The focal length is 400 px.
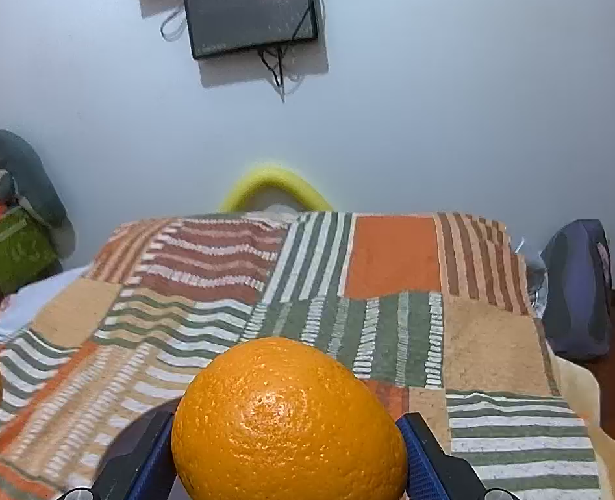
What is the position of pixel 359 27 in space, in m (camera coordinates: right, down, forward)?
(0.166, -0.699, 1.109)

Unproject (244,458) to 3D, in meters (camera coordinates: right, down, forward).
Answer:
(-0.013, 0.044, 0.077)

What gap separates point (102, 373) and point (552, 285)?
1.270 m

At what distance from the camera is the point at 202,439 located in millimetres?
83

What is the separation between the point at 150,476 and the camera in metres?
0.077

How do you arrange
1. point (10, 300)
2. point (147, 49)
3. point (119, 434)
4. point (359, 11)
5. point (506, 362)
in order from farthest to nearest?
point (147, 49) > point (359, 11) > point (10, 300) > point (506, 362) > point (119, 434)

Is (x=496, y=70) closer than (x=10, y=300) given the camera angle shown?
No

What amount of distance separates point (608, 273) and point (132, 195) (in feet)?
5.644

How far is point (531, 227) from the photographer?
128.7 centimetres

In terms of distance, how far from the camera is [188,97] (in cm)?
126.1

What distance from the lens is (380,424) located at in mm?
86

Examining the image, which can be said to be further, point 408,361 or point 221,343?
point 221,343

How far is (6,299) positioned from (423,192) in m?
1.344

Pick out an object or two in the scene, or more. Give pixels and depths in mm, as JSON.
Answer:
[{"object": "dark bag", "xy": [580, 294], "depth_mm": 1057}]

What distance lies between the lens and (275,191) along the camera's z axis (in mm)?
1347

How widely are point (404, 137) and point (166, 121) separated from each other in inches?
31.34

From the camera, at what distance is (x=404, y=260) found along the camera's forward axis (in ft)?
1.598

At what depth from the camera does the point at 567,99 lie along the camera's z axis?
1080 mm
